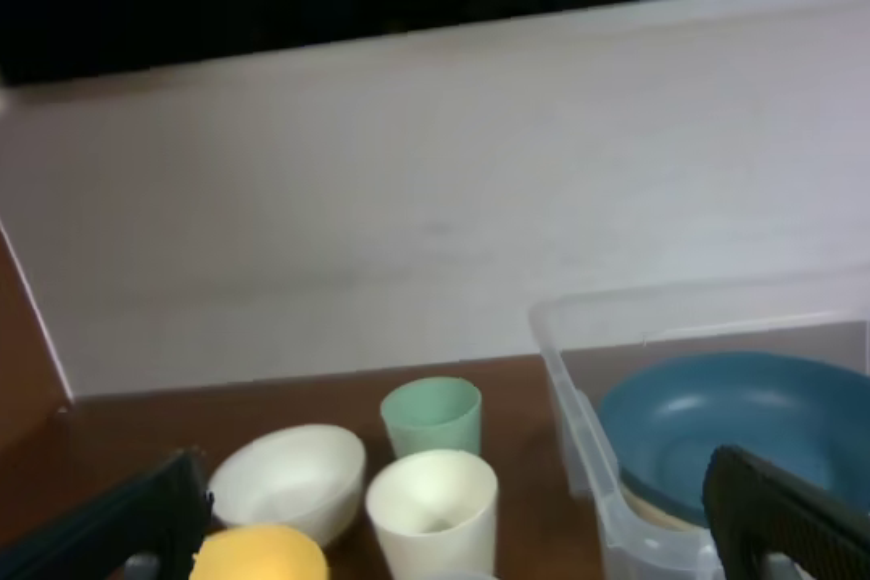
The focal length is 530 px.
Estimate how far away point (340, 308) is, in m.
0.652
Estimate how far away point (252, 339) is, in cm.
66.6
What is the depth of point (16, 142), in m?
0.604
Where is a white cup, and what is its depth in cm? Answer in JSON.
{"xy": [432, 508], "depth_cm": 34.8}
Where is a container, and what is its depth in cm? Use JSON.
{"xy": [571, 401], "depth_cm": 29.7}
